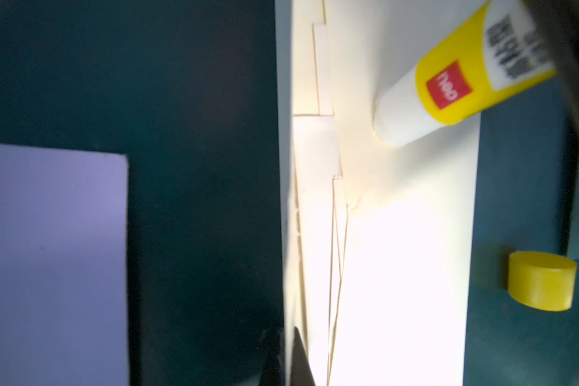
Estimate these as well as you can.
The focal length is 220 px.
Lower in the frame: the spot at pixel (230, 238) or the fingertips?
The fingertips.
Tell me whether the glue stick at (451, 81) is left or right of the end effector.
Right.
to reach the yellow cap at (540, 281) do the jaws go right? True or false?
True.
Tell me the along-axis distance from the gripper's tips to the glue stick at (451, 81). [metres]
0.016 metres.
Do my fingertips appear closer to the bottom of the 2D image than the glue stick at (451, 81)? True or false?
True.
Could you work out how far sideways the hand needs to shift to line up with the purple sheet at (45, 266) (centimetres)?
Left: 7.8 centimetres.
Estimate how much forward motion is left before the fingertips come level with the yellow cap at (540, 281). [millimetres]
28 millimetres.
